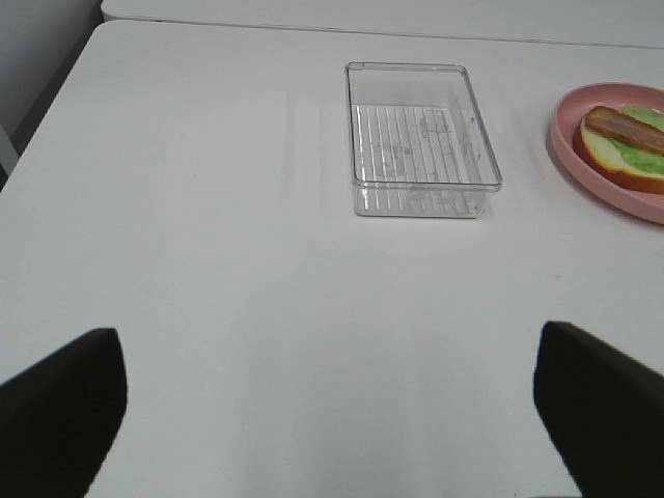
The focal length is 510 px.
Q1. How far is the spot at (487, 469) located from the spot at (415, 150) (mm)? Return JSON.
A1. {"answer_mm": 321}

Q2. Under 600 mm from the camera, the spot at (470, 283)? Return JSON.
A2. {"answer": true}

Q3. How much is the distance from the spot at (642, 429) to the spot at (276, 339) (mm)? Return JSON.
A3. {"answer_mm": 326}

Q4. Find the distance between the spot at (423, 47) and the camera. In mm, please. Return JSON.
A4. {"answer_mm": 688}

